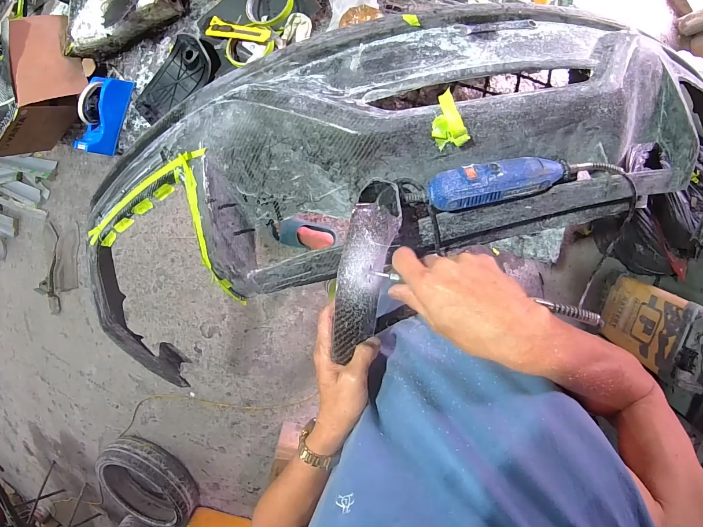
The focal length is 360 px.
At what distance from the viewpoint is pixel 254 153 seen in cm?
44.4

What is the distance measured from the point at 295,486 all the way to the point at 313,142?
0.41m

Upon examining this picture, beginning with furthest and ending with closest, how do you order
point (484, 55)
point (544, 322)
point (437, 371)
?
point (484, 55), point (437, 371), point (544, 322)

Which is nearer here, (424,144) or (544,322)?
(544,322)

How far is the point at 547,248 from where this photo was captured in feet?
1.77

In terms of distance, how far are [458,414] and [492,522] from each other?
107 mm

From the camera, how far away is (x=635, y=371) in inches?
10.12

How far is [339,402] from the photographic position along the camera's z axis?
1.066ft

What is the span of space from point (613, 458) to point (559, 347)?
10.3 cm

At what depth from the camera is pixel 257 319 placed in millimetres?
1482

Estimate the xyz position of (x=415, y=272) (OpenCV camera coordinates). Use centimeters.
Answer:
(5.1, 0.7, 28.5)

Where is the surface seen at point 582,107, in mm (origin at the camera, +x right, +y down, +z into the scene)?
(315, -207, 372)

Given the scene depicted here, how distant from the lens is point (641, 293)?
3.644 feet

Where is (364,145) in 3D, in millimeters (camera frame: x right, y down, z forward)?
(15, -137, 398)

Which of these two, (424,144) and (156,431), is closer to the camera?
(424,144)

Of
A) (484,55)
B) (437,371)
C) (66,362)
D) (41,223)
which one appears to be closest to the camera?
(437,371)

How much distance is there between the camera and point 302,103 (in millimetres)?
396

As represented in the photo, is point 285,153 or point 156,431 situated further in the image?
point 156,431

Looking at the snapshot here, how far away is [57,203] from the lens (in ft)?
4.88

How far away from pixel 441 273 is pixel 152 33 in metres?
0.73

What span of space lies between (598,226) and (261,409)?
1799 mm

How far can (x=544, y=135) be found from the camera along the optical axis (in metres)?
0.40

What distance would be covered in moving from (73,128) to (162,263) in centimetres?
93.3
